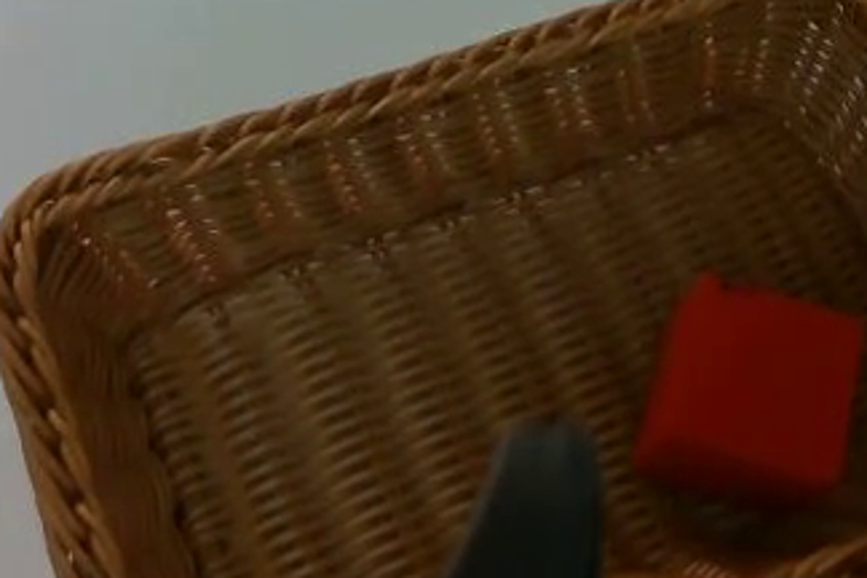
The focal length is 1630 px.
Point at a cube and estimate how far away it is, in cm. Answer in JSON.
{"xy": [742, 389], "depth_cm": 45.1}
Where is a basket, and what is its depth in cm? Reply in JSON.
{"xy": [464, 73], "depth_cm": 48.8}
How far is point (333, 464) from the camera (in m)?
0.482
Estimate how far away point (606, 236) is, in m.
0.528
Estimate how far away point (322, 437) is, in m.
0.485
